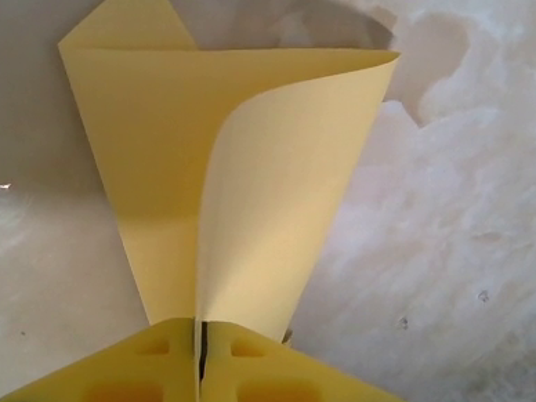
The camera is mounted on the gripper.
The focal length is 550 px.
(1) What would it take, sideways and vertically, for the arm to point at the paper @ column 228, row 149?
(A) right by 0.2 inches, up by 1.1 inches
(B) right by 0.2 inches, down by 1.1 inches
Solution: A
